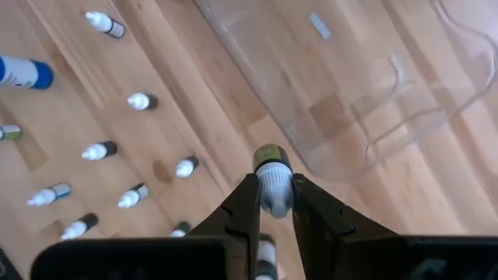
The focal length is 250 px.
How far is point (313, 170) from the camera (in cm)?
31.2
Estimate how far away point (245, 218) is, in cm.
6.7
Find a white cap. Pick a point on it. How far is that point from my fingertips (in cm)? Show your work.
Where the fingertips would meet: at (277, 184), depth: about 10.9 cm
White cap: at (138, 100), depth: about 27.2 cm
Ahead = object depth - fingertip depth = 27.2 - 10.9 = 16.3 cm
Right of the fingertips: about -13.4 cm
Down from the fingertips: about -6.2 cm
Straight-line distance = sqrt(ahead^2 + right^2 + down^2) = sqrt(16.3^2 + (-13.4)^2 + (-6.2)^2) = 22.0 cm
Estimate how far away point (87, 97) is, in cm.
31.0
